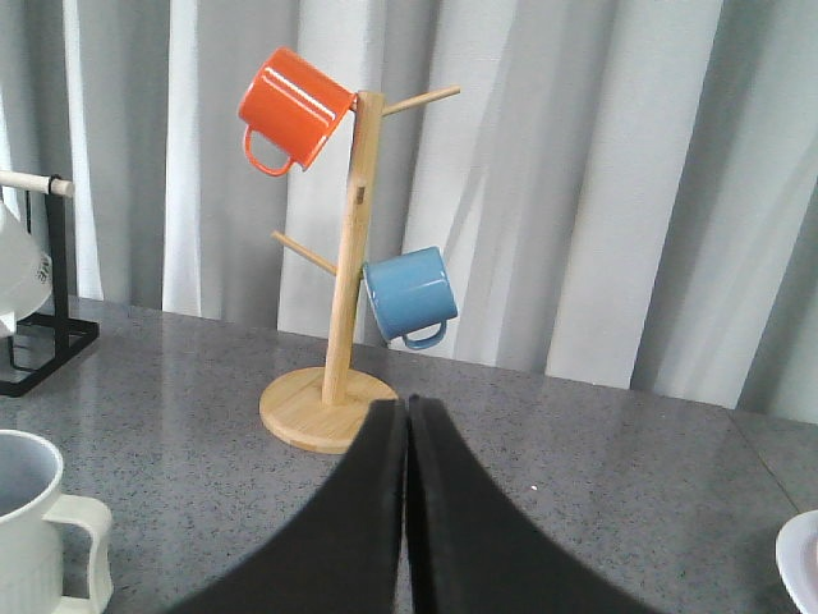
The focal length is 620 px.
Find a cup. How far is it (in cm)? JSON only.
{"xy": [407, 287], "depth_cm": 51.8}
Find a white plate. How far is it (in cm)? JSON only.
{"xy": [796, 544], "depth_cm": 45.1}
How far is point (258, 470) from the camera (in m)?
0.494
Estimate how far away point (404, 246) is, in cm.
69.4
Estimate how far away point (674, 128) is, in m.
0.598
